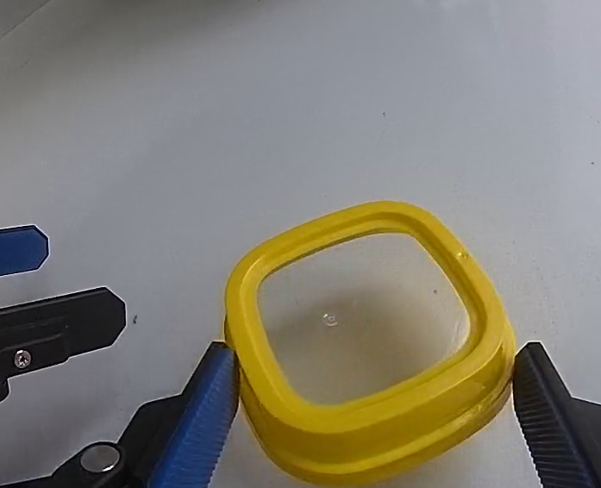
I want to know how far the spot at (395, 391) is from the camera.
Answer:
0.108 meters
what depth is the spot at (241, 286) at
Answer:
0.135 meters
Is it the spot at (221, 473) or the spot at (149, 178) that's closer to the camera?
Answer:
The spot at (221, 473)
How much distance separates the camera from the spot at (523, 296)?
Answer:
0.155 meters
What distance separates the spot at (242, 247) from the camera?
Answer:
0.211 meters
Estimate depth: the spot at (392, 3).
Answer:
0.277 meters
